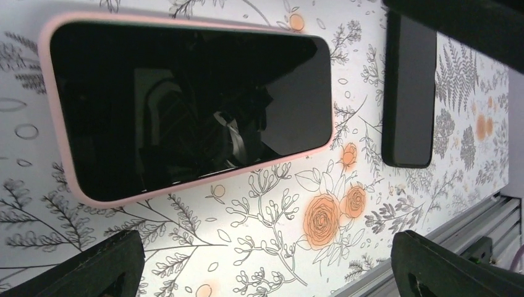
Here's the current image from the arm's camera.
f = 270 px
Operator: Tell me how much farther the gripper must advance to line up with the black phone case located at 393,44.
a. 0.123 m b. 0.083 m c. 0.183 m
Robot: c
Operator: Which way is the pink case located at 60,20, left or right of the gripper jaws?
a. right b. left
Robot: b
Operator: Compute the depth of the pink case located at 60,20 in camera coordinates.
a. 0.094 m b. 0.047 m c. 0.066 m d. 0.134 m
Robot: a
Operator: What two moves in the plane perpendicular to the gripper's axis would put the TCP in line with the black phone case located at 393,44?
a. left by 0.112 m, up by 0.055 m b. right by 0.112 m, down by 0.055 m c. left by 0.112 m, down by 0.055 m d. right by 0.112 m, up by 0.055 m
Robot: d
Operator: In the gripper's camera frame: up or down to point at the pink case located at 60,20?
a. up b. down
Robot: a
